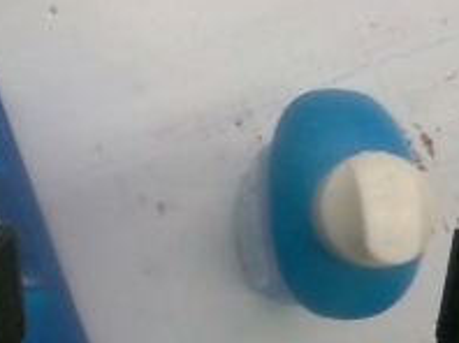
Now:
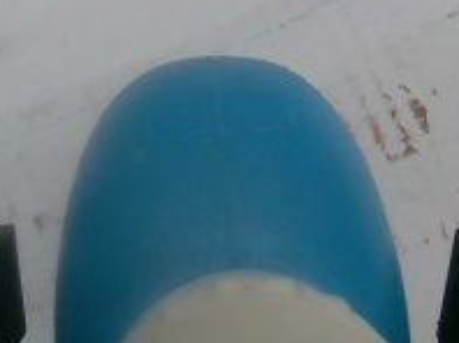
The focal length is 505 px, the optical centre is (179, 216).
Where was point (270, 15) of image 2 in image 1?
[325, 74]
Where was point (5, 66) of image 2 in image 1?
[143, 100]
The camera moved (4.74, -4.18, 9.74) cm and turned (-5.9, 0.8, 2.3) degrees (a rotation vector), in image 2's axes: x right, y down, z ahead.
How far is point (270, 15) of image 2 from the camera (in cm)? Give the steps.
Match in image 1: (325, 74)
Lens distortion: small
Corrected for the turn = (325, 74) rotated by (5.9, -0.8, -2.3) degrees = (315, 11)
Shift in x = 315 - 270 = 45 px
Pixels from centre = 315 - 179 = 136 px
Depth = (focal length * move right - pixels from centre * move ahead) / shift = (505 * 4.74 - 136 * 9.74) / 45 = (2393.7 - 1324.64) / 45 = 1069.06 / 45 = 23.8 cm
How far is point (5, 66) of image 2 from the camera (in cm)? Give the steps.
Match in image 1: (143, 100)
Lens distortion: small
Corrected for the turn = (143, 100) rotated by (5.9, -0.8, -2.3) degrees = (129, 45)
Shift in x = 129 - 5 = 124 px
Pixels from centre = 129 - 179 = -50 px
Depth = (focal length * move right - pixels from centre * move ahead) / shift = (505 * 4.74 - (-50) * 9.74) / 124 = (2393.7 - (-487)) / 124 = 2880.7 / 124 = 23.2 cm
